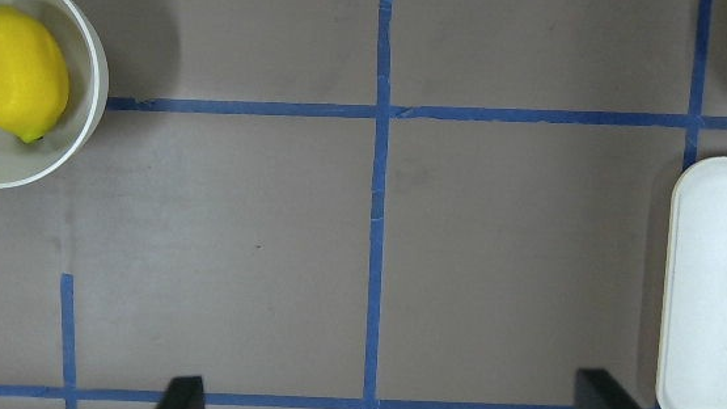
- From the hand camera, give the yellow fruit located at <11, 60>'s vertical offset from the gripper centerline.
- Up 101 mm.
- find the forward offset of the yellow fruit located at <11, 60> from the fingertips along the gripper's pointing direction
- 266 mm.
- Which way is the yellow fruit located at <11, 60>, left or right of the gripper jaws?
- Left.
